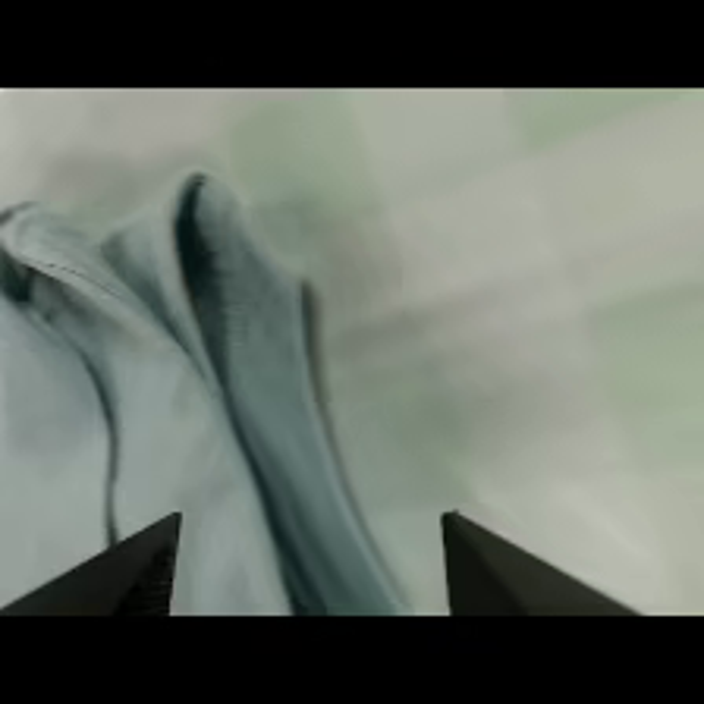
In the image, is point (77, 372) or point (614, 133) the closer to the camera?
point (614, 133)

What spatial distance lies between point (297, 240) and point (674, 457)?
0.415 feet

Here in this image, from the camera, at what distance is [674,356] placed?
0.597 feet

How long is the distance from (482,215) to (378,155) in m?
0.037

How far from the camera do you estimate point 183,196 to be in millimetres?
248

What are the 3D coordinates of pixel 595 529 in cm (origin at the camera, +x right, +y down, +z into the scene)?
(8.0, 3.8, 19.8)

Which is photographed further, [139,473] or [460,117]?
[139,473]

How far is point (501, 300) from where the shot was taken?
0.657 feet

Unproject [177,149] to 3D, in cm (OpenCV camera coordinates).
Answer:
(-4.5, -8.4, 25.1)

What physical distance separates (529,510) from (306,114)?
0.137 metres

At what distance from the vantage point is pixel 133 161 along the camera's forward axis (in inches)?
10.33

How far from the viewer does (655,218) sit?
179 mm

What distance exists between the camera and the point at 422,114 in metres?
0.205

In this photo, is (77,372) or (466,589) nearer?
(466,589)

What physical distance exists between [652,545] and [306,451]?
0.106 m

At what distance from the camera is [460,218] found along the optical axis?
0.671 ft

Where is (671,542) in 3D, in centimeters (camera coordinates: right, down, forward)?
(9.5, 3.9, 18.9)

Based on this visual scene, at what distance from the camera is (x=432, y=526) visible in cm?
22.5

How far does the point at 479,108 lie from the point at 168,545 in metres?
0.143

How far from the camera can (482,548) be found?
0.168 m

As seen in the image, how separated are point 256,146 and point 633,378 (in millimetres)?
136
